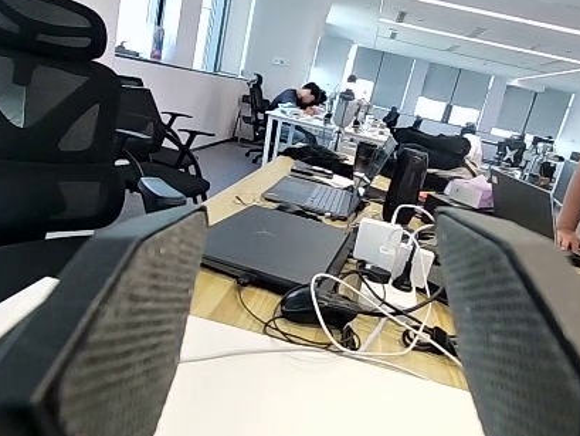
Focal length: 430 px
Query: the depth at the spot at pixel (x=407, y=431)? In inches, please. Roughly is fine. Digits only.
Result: 17
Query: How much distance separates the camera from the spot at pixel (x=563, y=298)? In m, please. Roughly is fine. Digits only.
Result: 0.06
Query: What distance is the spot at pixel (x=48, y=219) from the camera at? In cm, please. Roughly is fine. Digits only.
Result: 132
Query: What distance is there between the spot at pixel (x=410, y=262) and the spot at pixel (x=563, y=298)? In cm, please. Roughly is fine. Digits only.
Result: 67
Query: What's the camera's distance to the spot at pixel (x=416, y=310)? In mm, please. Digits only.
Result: 634
